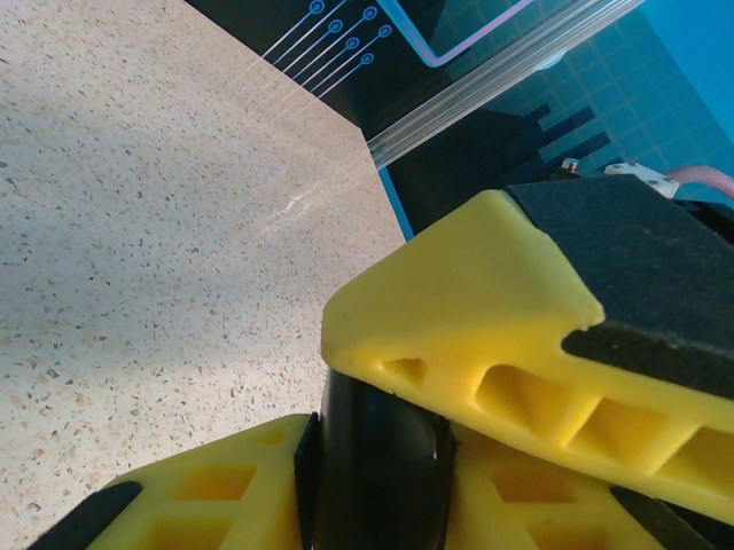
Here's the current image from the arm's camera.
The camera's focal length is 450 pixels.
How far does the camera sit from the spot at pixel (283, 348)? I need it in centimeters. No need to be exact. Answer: around 32 centimeters
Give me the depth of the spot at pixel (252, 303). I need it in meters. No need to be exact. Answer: around 0.32 meters
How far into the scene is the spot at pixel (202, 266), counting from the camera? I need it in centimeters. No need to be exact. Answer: around 29 centimeters
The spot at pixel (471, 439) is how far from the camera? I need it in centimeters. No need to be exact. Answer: around 7 centimeters
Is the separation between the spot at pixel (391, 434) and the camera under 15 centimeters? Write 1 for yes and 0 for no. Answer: 1
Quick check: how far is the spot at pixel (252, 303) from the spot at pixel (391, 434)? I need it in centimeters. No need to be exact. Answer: around 27 centimeters
